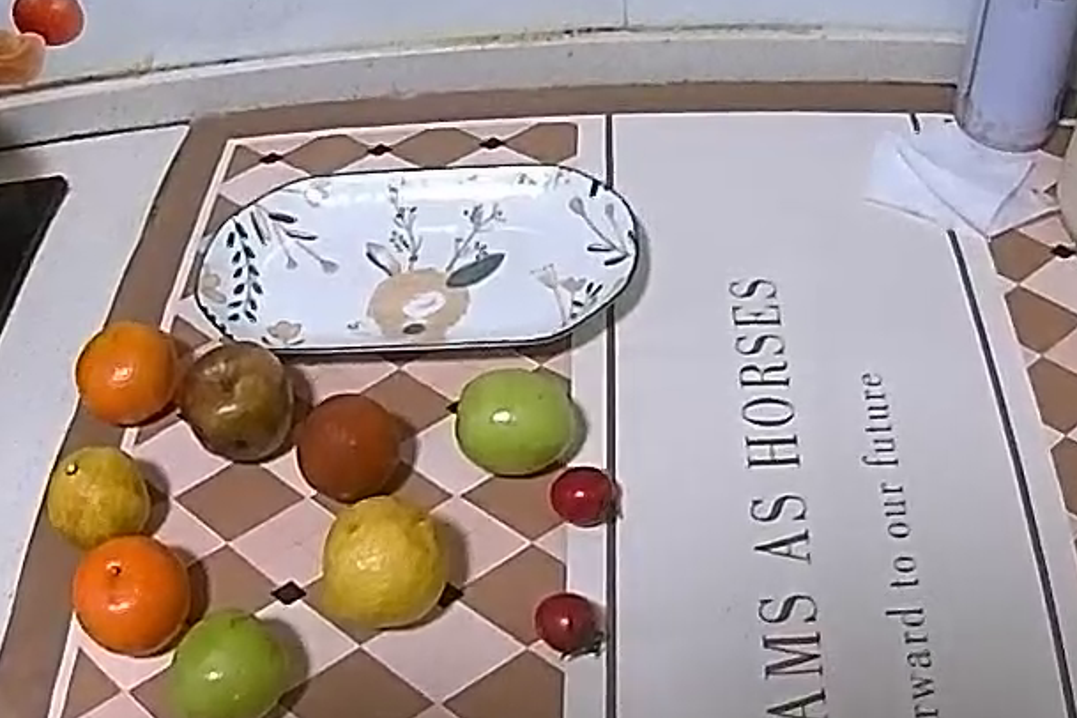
Operator: If you rescaled a life-size picture of the empty oval floral plate at column 280, row 260 to the real size of the fruit at column 236, row 671, would it get smaller?
Robot: yes
Operator: Should I tell someone to clear more table space for the empty oval floral plate at column 280, row 260 than for the fruit at column 236, row 671?
Robot: yes
